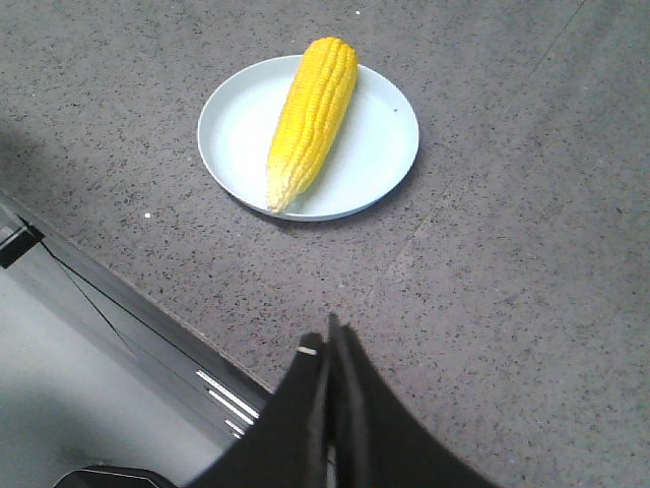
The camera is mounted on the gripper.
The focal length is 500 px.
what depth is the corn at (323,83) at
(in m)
approximately 0.405 metres
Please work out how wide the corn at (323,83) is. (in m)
approximately 0.046 metres
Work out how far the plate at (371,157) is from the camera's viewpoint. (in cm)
approximately 42.4 centimetres
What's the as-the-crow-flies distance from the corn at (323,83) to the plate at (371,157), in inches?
approximately 2.8 inches
